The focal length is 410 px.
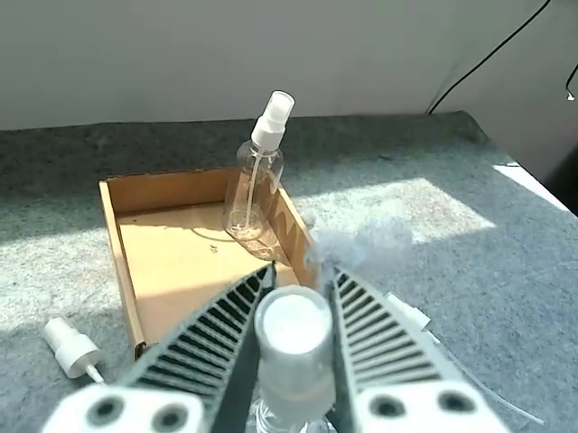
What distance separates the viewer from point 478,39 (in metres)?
0.605

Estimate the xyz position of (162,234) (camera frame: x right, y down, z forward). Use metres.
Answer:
(-0.111, 0.017, 0.358)

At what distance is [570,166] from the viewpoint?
44.60 inches

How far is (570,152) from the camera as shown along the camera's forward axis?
1065mm

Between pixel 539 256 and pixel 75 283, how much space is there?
1.627ft

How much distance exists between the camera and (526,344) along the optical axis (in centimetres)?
39.0

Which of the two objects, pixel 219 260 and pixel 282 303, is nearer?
pixel 282 303

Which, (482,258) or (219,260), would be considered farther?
(482,258)

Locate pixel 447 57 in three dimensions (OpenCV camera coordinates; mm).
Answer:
(235, -234, 606)

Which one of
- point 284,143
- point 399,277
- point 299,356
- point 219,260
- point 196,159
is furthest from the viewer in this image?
point 284,143

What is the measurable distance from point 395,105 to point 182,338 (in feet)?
1.975

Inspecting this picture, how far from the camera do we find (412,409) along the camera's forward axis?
0.074 meters

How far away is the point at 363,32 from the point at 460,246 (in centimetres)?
28.3

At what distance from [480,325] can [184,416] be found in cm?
37.9

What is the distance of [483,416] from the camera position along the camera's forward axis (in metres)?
0.071

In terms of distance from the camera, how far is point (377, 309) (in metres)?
0.109

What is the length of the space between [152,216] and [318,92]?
29.0 cm

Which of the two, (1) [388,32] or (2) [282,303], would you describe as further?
(1) [388,32]

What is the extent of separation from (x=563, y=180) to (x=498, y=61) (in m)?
0.715

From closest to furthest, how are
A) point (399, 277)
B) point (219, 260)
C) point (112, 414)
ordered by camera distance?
point (112, 414), point (219, 260), point (399, 277)

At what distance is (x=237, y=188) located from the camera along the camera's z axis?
347 millimetres

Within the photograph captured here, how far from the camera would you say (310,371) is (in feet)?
0.392

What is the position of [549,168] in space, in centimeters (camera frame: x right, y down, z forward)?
(68.8, -12.4, 108.1)
